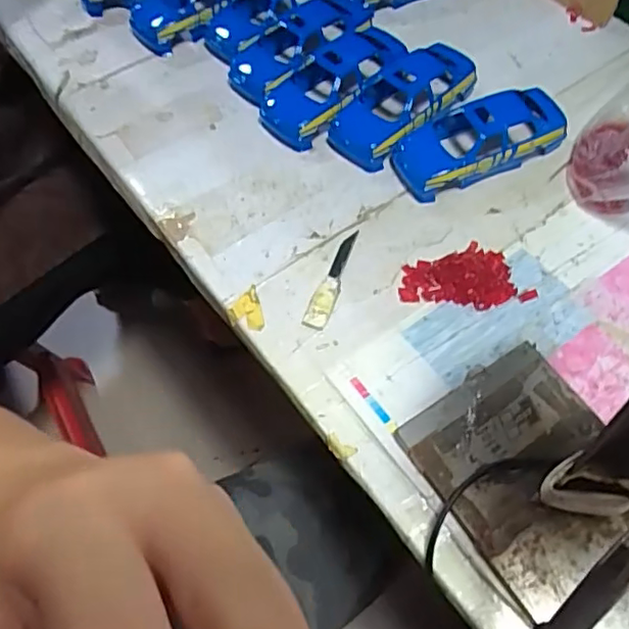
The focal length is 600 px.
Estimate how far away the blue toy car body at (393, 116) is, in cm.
45.8
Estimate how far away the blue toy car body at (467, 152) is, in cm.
44.0
